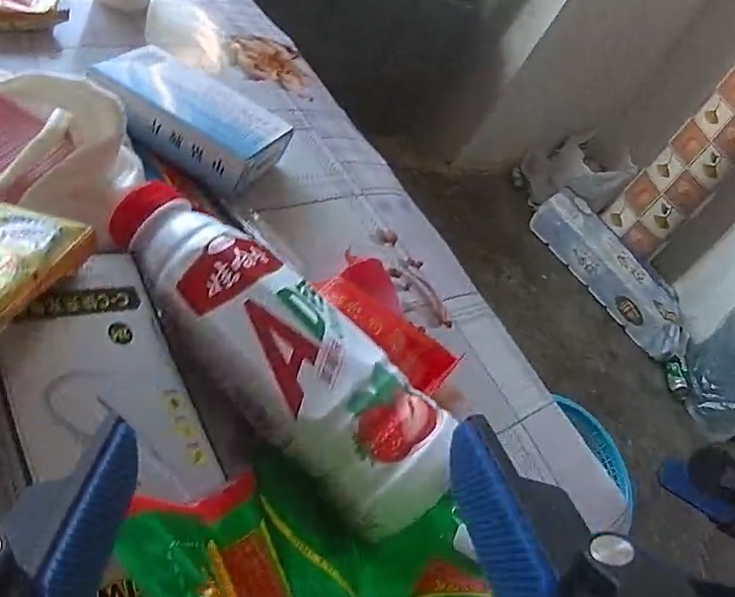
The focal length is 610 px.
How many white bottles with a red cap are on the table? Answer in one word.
One
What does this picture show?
A gripper with blue-padded fingers reaches over a cluttered table holding a white bottle with a red cap, boxes and colourful packets, with a concrete floor visible beside it.
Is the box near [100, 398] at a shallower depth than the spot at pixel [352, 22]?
Yes.
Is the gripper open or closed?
It is open.
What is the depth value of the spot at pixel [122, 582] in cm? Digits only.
18.4
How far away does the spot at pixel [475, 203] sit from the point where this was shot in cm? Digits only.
144.4
